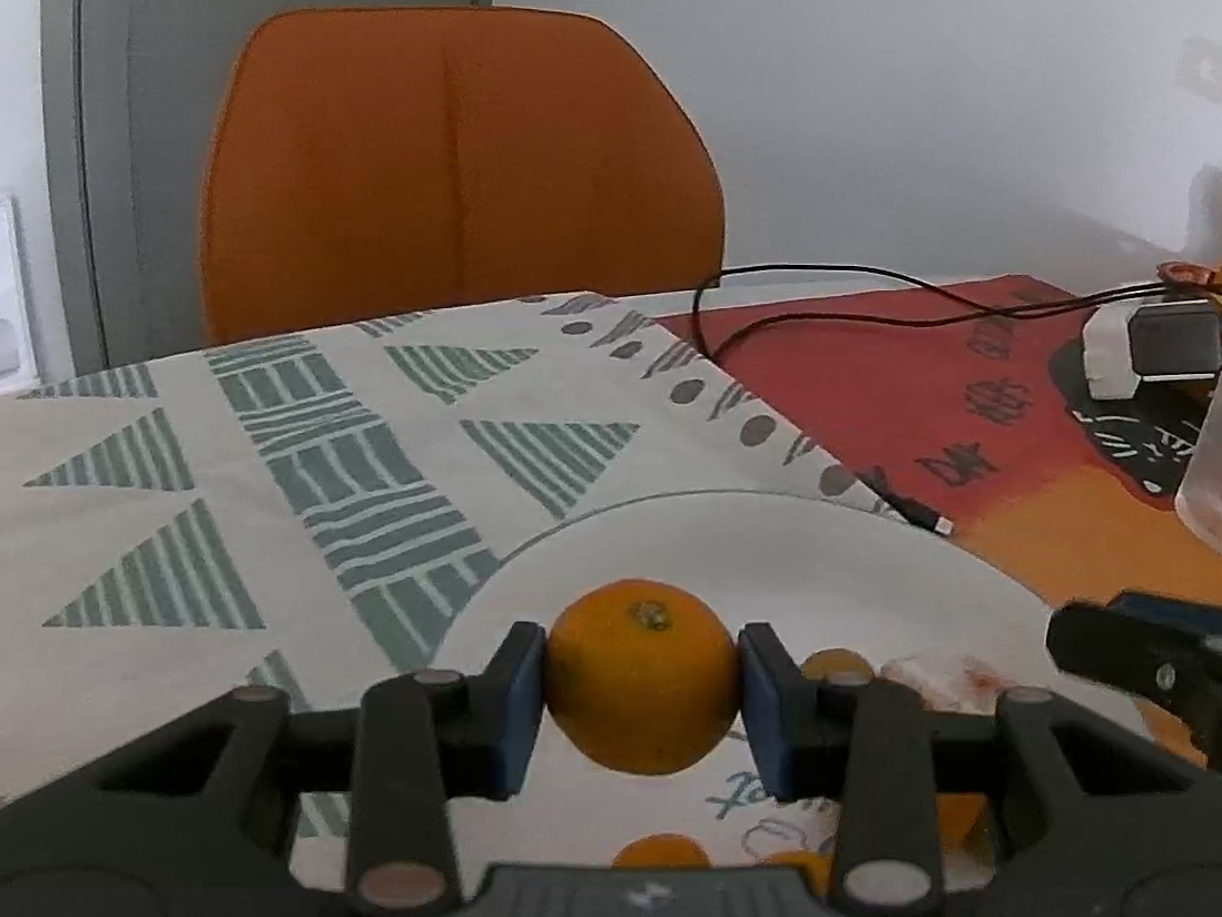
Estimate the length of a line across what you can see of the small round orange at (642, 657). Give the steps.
Physical span ~ 3.5 cm
Endpoints: (642, 580), (642, 773)
Span in pixels = 773 - 580 = 193 px
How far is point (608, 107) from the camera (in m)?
0.722
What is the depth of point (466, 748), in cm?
9.7
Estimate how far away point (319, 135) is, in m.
0.574
